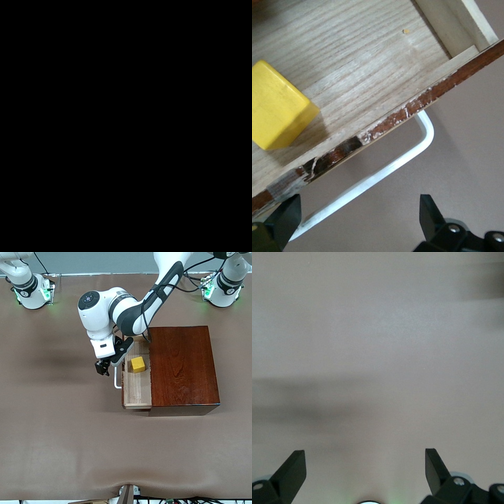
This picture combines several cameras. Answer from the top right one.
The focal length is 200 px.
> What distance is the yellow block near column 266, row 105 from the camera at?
Around 0.148 meters.
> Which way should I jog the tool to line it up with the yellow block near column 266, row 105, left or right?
Left.
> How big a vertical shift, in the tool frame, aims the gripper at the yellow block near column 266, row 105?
0.080 meters up.
